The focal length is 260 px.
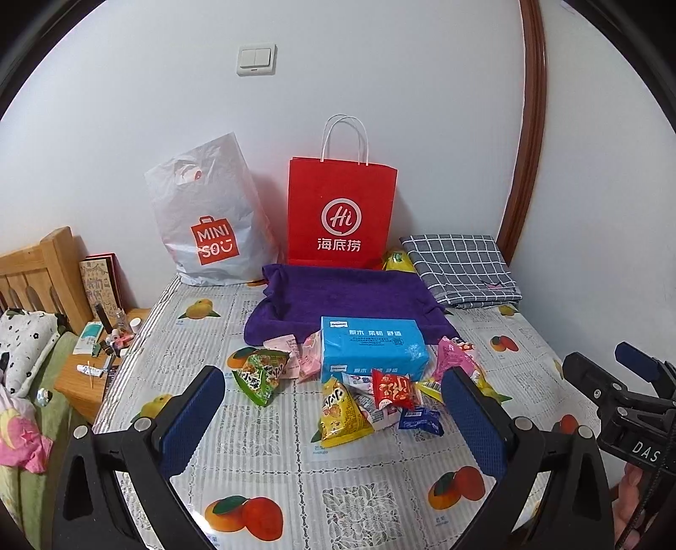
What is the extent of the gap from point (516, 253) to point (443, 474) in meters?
0.75

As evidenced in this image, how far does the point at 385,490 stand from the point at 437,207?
26.63 inches

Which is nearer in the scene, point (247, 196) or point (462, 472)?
point (462, 472)

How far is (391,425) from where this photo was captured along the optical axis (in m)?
0.30

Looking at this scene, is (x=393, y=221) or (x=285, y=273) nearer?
(x=285, y=273)

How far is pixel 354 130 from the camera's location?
52.4 centimetres

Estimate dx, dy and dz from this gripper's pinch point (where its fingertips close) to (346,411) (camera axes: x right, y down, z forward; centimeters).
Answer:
(1.6, 9.8, 14.3)

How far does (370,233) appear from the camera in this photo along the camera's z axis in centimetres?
55.8

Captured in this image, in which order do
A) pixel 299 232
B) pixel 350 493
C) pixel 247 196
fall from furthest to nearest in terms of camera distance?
pixel 299 232 > pixel 247 196 > pixel 350 493

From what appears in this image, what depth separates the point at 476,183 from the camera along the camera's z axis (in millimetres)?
627

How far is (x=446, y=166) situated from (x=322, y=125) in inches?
13.55

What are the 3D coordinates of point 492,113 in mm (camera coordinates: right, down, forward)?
(459, -516, 500)

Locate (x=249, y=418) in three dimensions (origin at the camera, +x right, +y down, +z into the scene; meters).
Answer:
(-0.105, 0.159, 0.293)

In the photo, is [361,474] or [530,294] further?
[530,294]

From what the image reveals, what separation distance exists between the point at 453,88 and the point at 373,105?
0.24 m

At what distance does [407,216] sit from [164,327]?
639 mm

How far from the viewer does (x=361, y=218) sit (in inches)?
21.14

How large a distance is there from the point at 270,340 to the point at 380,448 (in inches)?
8.92

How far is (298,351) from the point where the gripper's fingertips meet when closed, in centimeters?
28.5

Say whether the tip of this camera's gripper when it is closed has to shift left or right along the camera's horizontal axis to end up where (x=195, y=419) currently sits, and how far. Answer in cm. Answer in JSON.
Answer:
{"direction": "left", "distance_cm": 4.9}

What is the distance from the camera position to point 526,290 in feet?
2.17

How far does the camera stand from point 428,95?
0.48m

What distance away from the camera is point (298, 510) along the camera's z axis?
0.20 m

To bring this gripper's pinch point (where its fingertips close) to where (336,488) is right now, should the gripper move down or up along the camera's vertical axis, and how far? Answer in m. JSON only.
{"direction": "down", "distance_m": 0.177}

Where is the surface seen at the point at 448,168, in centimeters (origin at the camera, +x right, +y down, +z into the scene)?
(31.6, -34.2, 59.7)

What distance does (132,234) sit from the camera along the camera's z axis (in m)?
0.57

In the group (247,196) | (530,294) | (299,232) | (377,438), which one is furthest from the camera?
(530,294)
